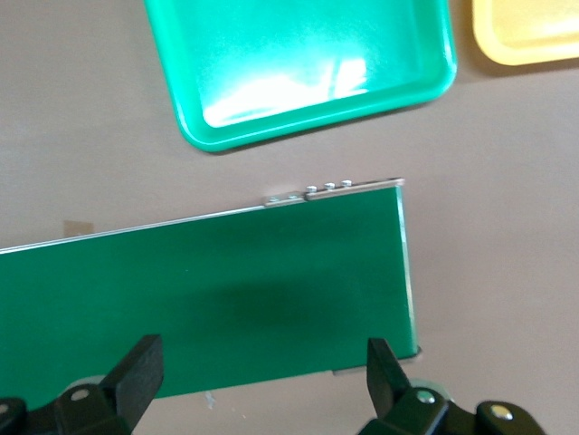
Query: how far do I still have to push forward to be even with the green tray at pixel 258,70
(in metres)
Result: 0.184 m forward.
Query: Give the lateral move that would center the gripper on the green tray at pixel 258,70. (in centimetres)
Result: 1.9 cm to the left, more or less.
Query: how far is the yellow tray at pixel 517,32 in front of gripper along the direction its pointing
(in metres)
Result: The yellow tray at pixel 517,32 is 0.185 m ahead.
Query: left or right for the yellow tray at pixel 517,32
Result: The answer is right.
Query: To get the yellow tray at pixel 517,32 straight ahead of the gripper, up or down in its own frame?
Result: Move up.
